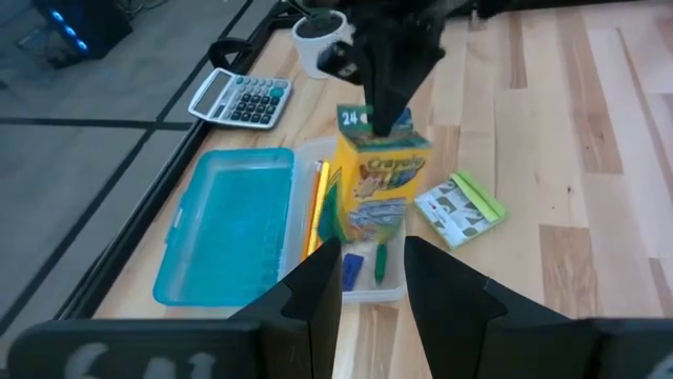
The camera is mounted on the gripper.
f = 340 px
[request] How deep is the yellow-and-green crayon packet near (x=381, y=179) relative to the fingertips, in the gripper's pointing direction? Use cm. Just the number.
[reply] 17
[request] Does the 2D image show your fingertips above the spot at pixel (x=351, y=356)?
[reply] Yes.
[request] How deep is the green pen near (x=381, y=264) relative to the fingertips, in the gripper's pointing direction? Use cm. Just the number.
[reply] 22
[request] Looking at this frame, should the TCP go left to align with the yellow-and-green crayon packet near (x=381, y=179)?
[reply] No.
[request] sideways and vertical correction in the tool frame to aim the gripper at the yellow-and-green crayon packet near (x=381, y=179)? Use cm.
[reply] right 2 and down 3
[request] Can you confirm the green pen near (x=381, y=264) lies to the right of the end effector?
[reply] Yes.
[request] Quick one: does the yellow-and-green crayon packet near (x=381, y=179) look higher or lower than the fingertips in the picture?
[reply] Higher.
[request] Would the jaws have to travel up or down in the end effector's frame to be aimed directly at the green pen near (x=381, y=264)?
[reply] down
